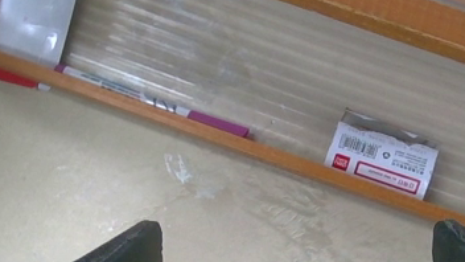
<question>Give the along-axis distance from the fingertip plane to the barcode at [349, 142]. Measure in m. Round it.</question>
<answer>Something like 0.15 m.</answer>
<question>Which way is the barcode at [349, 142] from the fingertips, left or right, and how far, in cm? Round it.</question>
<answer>3 cm right, roughly.</answer>
